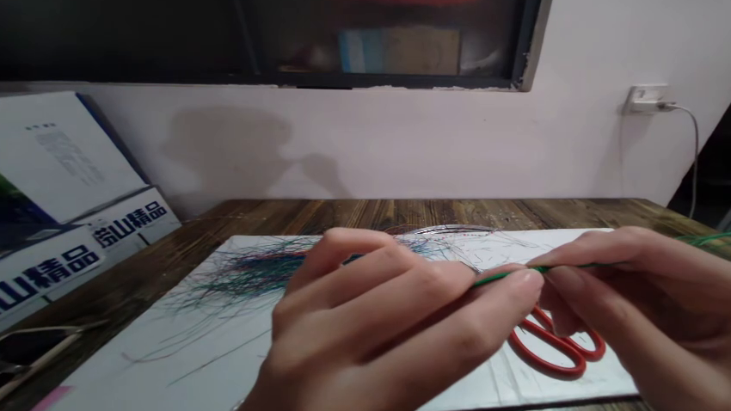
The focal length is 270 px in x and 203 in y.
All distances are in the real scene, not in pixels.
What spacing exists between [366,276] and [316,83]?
0.70m

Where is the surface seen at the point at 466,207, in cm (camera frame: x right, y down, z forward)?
(26.3, 0.9, 68.0)

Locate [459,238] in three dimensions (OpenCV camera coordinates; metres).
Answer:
(0.187, 0.087, 0.521)

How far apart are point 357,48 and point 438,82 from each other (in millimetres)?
208

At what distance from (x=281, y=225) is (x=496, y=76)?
703 mm

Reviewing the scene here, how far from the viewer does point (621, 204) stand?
625 mm

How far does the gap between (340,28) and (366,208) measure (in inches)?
21.73

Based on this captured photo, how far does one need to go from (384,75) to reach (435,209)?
45.4cm

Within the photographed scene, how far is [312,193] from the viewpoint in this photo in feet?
2.60

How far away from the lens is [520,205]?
2.190 feet

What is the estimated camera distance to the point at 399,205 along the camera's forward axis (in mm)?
727

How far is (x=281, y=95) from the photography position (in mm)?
658

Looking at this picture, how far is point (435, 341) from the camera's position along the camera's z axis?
0.235ft

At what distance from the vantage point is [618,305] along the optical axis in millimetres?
80

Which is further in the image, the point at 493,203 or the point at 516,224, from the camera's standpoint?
the point at 493,203

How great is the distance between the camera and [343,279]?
0.302 ft

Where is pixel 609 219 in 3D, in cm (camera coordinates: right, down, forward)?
(58.9, 5.2, 55.6)

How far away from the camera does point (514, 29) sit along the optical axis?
0.51 metres

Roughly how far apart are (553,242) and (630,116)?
48.8 cm

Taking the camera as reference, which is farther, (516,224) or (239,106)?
(239,106)
